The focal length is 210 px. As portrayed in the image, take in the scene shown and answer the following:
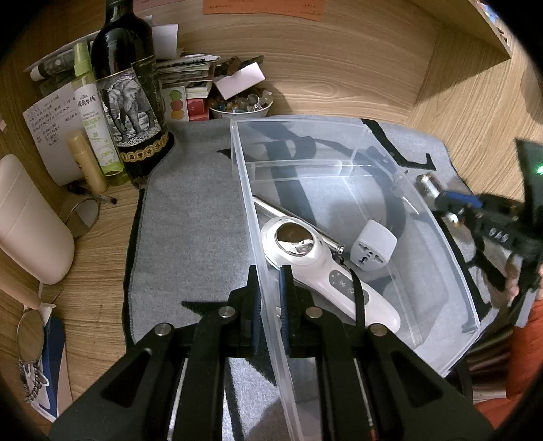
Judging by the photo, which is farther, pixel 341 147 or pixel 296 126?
pixel 341 147

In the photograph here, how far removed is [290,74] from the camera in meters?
0.330

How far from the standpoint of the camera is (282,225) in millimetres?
165

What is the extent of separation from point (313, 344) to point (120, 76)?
0.241 metres

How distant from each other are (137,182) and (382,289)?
0.308 metres

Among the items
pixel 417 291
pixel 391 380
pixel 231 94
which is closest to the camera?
pixel 391 380

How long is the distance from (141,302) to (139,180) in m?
0.150

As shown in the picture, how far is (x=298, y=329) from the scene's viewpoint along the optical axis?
7.2 cm

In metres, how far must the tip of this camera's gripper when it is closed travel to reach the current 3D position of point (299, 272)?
0.032

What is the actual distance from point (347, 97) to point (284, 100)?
0.148 m

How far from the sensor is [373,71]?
33.6 cm

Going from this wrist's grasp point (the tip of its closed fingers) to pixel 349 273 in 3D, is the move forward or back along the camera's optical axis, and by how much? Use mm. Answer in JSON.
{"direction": "forward", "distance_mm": 35}

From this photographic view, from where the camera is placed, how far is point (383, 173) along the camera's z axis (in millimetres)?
203

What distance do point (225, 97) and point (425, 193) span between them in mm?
350

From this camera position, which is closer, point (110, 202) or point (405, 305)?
point (405, 305)

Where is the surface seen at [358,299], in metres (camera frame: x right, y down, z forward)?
(0.071, 0.065, 0.150)

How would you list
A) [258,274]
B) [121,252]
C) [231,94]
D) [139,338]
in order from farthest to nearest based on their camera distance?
[231,94] → [121,252] → [139,338] → [258,274]

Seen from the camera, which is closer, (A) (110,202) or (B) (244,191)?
(B) (244,191)

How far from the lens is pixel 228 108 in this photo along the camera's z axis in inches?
11.13

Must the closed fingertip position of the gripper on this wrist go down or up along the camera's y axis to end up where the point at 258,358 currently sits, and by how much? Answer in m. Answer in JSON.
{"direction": "down", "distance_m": 0.074}

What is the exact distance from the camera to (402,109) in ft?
1.393

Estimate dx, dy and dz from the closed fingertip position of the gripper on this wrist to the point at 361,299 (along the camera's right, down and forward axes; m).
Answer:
(0.074, 0.031, 0.020)

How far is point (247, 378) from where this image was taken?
0.413ft

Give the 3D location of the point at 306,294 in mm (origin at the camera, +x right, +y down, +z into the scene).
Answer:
(17, 36, 94)

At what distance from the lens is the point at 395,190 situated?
18.7 cm

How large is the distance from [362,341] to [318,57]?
17.23 inches

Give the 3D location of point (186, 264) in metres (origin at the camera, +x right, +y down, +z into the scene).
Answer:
(-0.078, 0.042, 0.178)
